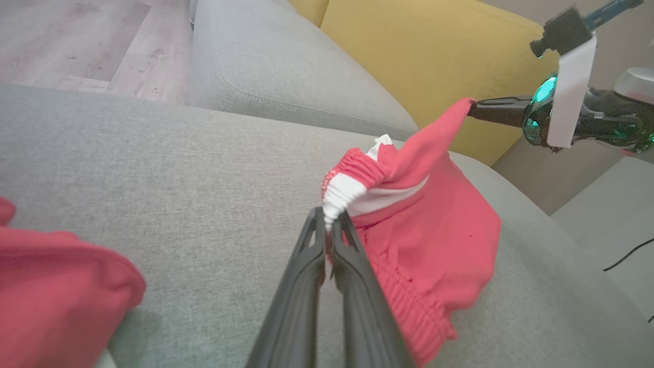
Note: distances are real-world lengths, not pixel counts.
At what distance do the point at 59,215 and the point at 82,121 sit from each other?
0.11 metres

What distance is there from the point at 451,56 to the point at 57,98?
81.7cm

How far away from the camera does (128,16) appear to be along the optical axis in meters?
1.29

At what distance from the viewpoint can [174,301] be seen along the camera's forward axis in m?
0.13

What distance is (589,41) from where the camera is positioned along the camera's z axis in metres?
0.18

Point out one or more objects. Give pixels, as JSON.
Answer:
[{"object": "elastic waistband", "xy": [352, 174]}]

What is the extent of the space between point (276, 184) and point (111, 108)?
0.17 m

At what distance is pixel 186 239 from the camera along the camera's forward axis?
0.499ft

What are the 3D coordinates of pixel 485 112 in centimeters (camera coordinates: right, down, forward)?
(18.9, -9.9, 29.2)

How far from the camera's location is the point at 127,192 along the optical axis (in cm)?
16.2

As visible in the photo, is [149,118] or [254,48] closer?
[149,118]

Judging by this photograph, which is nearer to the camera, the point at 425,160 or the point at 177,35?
the point at 425,160

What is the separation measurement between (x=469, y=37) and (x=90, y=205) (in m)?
0.84

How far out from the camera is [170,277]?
0.13 metres

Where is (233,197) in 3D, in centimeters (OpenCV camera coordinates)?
(-7.2, 0.1, 19.1)

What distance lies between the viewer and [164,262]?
0.14m

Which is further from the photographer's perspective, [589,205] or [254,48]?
[589,205]

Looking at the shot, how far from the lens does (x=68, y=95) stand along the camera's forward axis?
0.21 m
